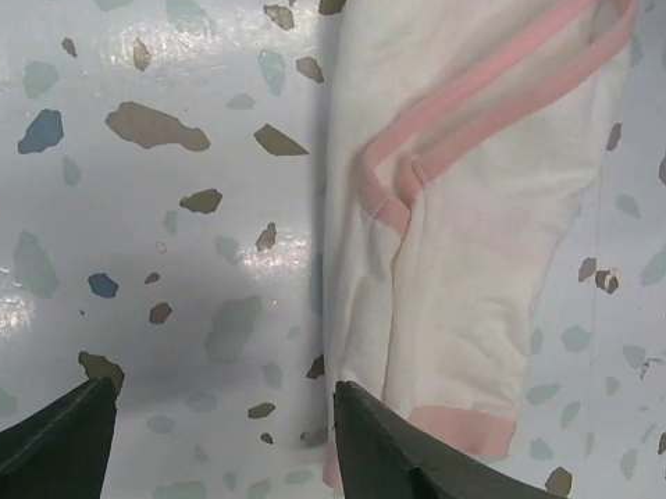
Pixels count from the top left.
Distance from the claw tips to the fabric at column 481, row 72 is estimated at 12.7 cm.
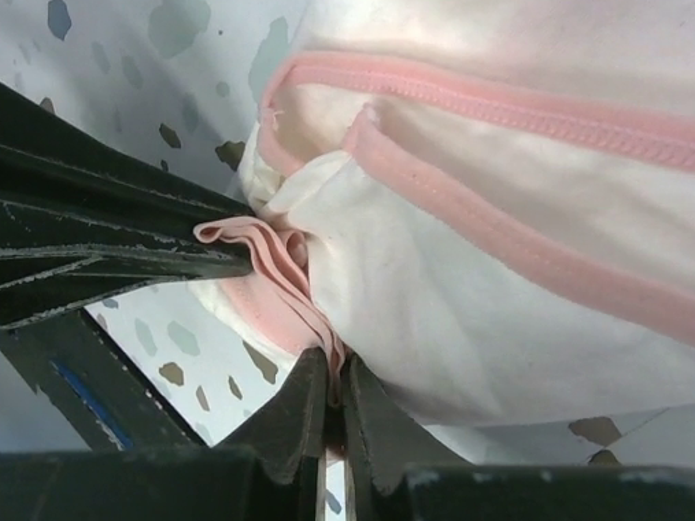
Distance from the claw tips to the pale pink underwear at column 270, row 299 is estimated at 2.4 cm.
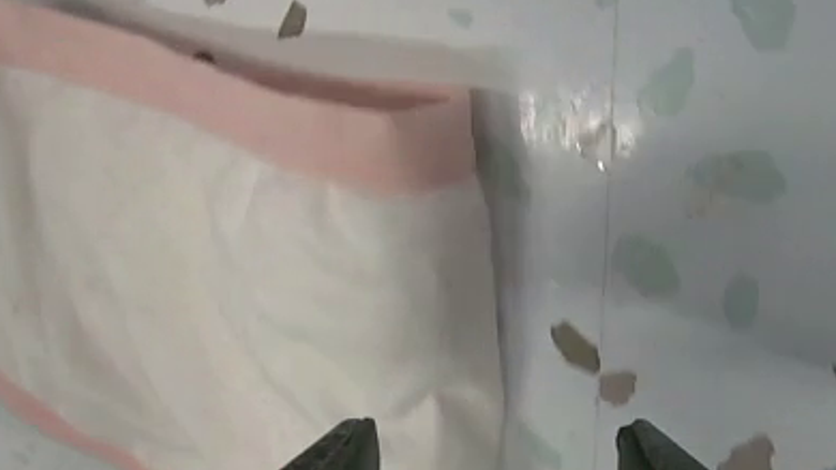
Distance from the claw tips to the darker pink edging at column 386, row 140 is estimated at 5.8 cm.
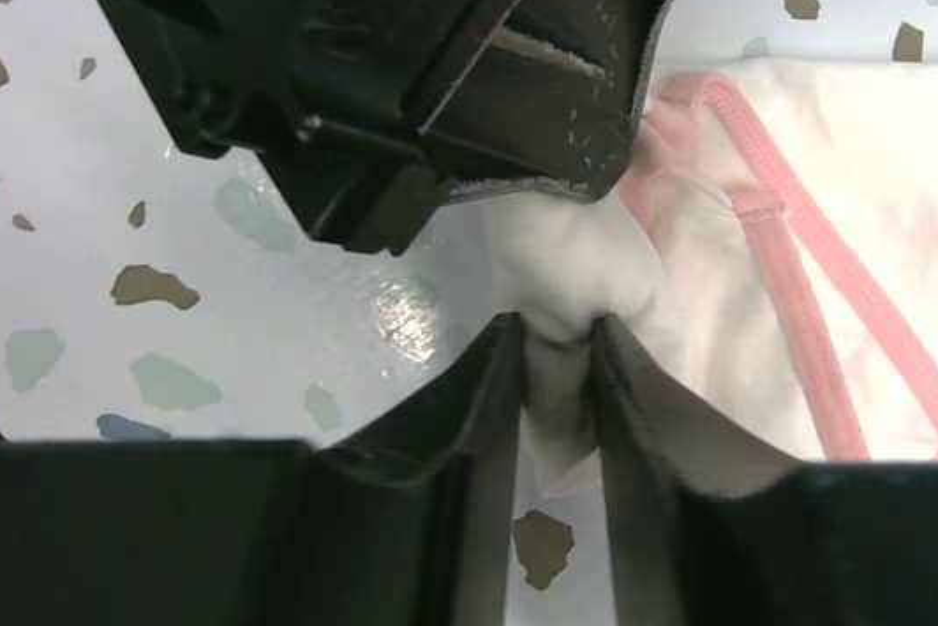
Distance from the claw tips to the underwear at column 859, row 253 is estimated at 7.5 cm.
